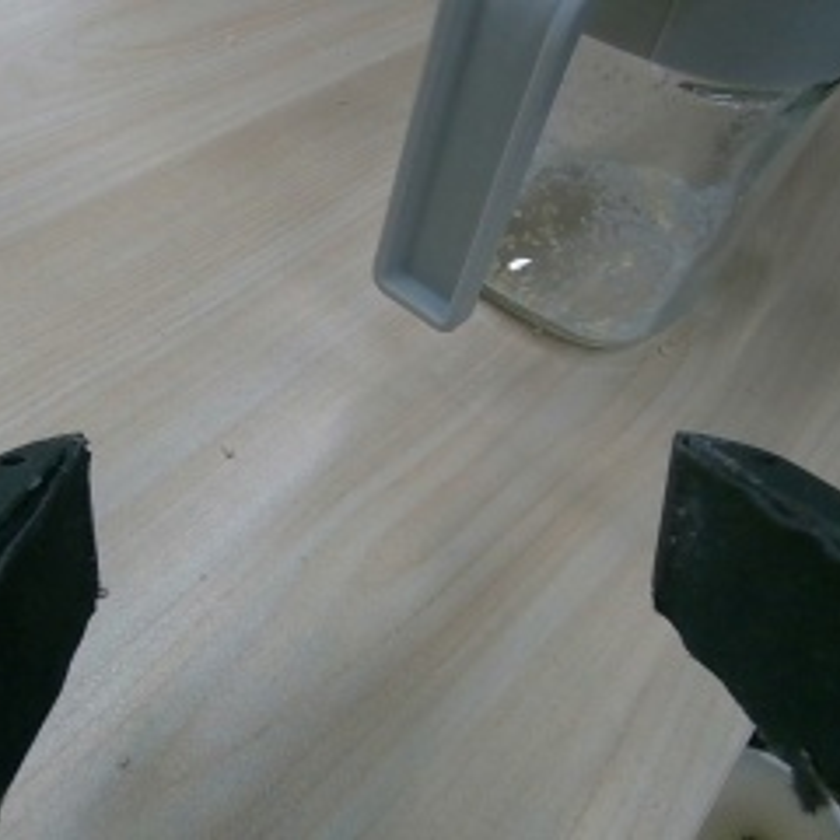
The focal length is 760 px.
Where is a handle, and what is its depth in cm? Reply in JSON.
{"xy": [502, 43], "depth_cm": 11.7}
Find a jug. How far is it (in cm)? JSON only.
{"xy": [610, 124], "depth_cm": 14.3}
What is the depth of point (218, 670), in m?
0.130
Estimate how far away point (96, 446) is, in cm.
15.5
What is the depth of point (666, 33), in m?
0.125
